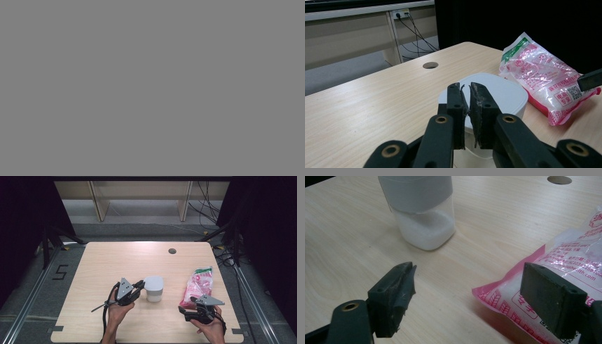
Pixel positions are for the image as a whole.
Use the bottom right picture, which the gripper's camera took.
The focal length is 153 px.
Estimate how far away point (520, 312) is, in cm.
13.1
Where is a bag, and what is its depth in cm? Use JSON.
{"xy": [571, 263], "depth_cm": 12.9}
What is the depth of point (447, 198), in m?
0.19
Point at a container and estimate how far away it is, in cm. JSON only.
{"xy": [422, 215], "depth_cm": 18.1}
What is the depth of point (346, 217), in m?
0.31
